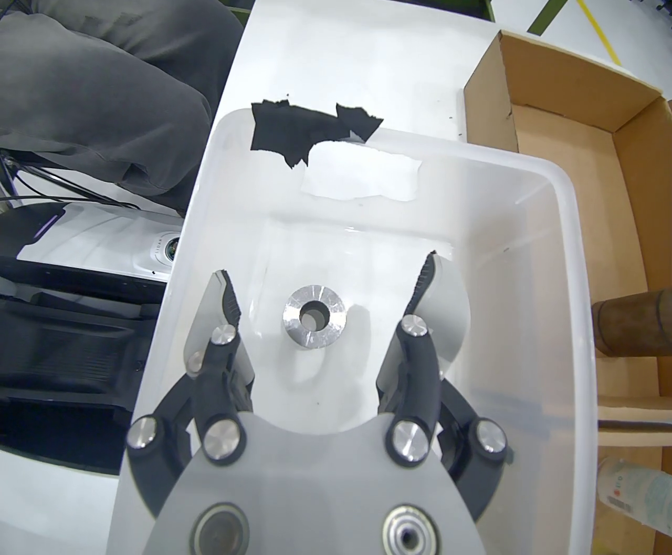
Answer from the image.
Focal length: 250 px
### Looking at this photo, what's the depth of the white label near (363,171)?
About 15.8 cm.

### Where along the depth axis is the spot at pixel (222,144), counting from the camera?
About 12.7 cm.

### Between the spot at pixel (293,481) and the white label near (363,171), what's the distance?
About 15.4 cm.

### Depth reading at the spot at pixel (592,409)?
About 10.3 cm.

### 10 cm — is the spot at pixel (293,481) closer than that to the camera? Answer yes or no.
Yes.

### The spot at pixel (201,26) vs the spot at pixel (528,489): is the first one farther from the camera? Answer yes or no.
Yes.

